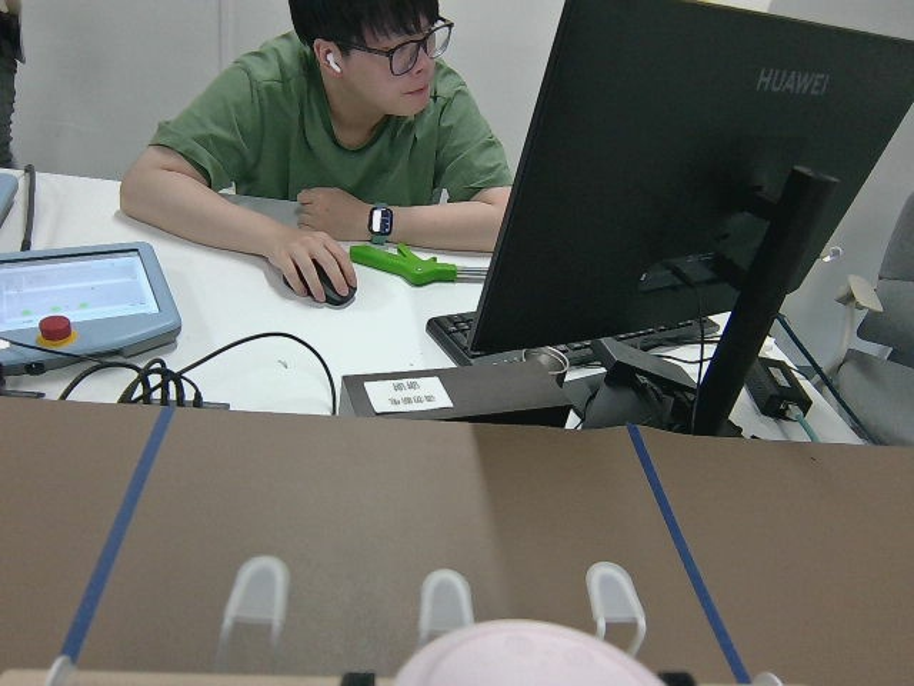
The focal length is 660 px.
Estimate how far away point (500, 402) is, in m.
0.668
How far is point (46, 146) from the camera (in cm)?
218.0
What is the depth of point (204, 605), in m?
0.394
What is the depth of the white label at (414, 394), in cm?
66.8
